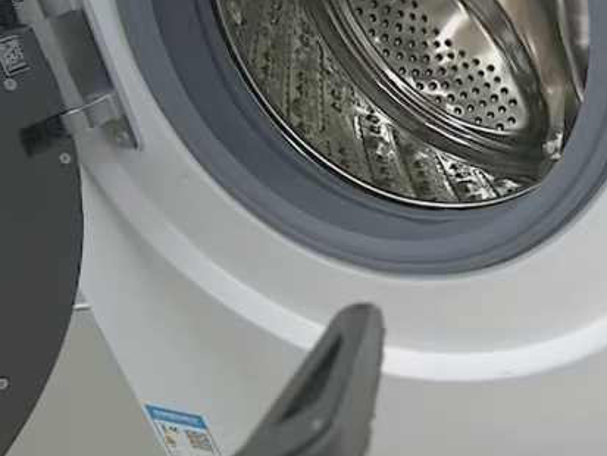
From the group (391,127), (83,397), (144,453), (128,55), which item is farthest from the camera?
(83,397)

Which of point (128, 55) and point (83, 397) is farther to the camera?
point (83, 397)

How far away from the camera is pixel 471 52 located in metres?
0.782

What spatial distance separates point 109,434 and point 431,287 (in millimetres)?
604

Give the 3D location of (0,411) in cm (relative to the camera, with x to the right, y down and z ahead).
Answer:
(-20.1, 12.7, 56.1)

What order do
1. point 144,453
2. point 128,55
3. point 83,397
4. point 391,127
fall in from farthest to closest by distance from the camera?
point 83,397 → point 144,453 → point 391,127 → point 128,55

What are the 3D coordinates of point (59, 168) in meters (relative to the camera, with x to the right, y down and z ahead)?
(-0.158, -0.039, 0.557)

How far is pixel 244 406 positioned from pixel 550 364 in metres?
0.297

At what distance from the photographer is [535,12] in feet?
2.472

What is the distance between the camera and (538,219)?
1.429ft

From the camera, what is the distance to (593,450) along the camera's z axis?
0.492 meters

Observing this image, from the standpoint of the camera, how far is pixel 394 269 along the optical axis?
521mm

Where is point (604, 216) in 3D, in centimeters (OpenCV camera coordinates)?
(17.7, -0.9, 41.4)

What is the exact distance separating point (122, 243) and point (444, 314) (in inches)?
10.39

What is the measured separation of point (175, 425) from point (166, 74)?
0.354 m

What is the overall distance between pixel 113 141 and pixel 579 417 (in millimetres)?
393

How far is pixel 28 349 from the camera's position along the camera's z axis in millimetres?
566

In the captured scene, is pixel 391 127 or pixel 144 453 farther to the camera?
pixel 144 453

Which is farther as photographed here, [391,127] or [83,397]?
[83,397]

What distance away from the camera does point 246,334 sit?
614 mm

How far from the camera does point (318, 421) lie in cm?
9.0

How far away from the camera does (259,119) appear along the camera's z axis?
0.592 metres

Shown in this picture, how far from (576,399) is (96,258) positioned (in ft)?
1.322
